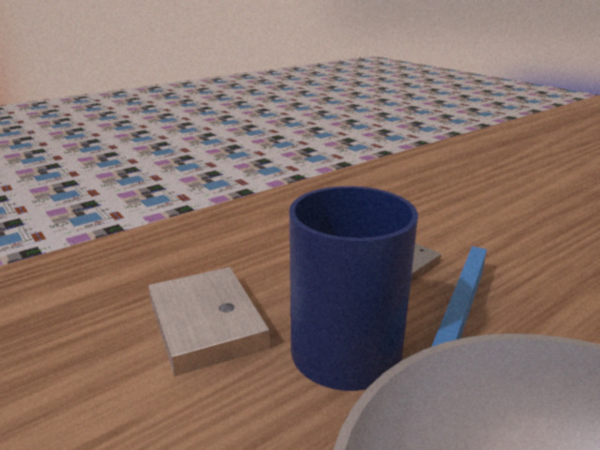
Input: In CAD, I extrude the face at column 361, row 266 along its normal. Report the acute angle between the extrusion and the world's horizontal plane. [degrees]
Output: 0 deg
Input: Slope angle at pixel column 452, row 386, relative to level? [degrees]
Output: 69 deg
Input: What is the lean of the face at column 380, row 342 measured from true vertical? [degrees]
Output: 0 deg
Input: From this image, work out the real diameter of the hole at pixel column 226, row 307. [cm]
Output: 1 cm
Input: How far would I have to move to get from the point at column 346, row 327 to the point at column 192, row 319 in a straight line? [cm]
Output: 11 cm
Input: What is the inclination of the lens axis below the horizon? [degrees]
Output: 27 deg
